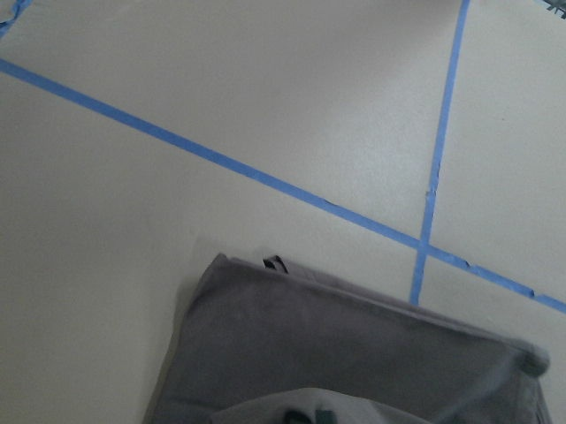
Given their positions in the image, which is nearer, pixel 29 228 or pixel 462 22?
pixel 29 228

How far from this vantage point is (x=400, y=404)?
1.079 ft

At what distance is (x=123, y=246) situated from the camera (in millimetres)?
304

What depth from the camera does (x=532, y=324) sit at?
0.39 meters

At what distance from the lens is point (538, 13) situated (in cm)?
54.3

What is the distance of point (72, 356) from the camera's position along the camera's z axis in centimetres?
27.4

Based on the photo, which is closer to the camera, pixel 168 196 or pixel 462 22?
pixel 168 196

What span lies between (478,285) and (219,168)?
0.26 m

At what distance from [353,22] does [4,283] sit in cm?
39.8

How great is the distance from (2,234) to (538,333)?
18.11 inches

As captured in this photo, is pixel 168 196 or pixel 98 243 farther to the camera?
pixel 168 196

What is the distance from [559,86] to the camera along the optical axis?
512mm

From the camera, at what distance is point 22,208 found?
11.47 inches

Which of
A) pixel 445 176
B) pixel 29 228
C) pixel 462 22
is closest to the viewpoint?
pixel 29 228

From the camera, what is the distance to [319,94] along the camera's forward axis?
1.305 ft

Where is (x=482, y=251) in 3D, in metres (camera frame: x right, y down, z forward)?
(0.194, 0.036, 0.400)

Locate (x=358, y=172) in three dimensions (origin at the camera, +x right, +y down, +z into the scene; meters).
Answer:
(0.070, -0.039, 0.385)

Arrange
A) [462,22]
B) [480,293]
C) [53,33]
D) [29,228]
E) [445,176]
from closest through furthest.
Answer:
[29,228] → [53,33] → [480,293] → [445,176] → [462,22]

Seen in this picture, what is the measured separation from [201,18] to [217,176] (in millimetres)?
159

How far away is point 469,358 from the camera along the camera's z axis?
35.9cm

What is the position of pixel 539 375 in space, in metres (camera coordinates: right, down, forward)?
(0.234, 0.148, 0.375)

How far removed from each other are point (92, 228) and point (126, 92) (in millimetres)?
118

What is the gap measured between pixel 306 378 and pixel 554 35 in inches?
21.53
